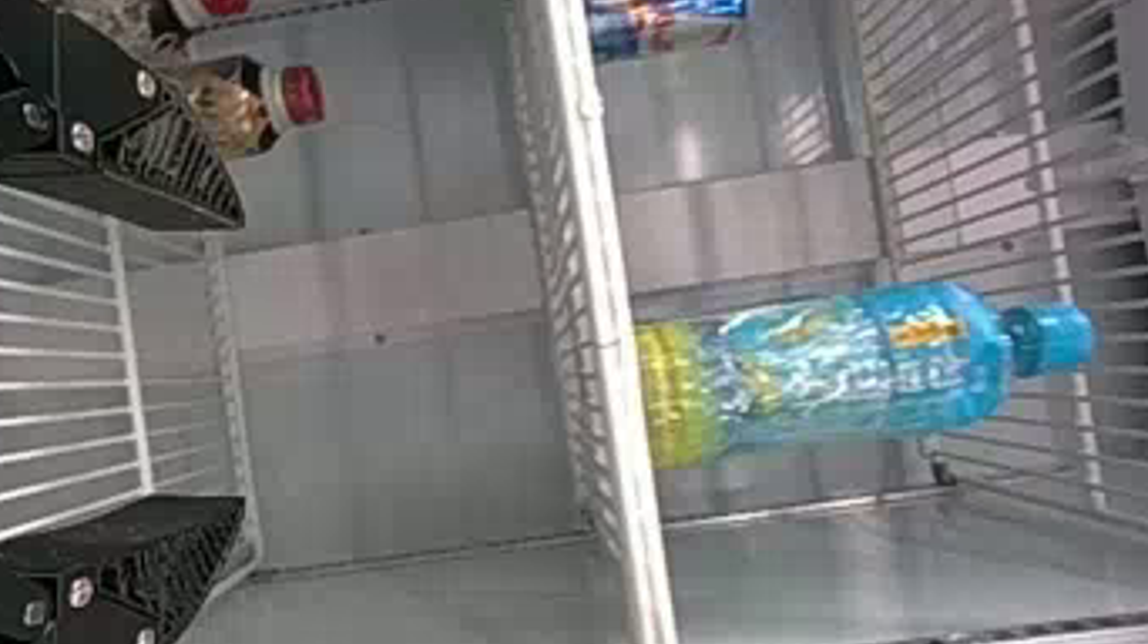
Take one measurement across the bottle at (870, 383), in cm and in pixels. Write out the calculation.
True size ≈ 5.9 cm
Opposite edges: (859, 298), (878, 434)
Size in pixels = √((878 - 859)² + (434 - 298)²) = 137 px
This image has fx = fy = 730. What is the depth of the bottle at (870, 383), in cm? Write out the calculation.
Depth = focal length × true size / size in pixels = 730 × 5.9 / 137 = 31.4 cm
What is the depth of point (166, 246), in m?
0.607
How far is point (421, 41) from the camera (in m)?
0.629
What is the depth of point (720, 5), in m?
0.441
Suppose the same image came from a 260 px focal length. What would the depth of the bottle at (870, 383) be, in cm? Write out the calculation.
Depth = focal length × true size / size in pixels = 260 × 5.9 / 137 = 11.2 cm
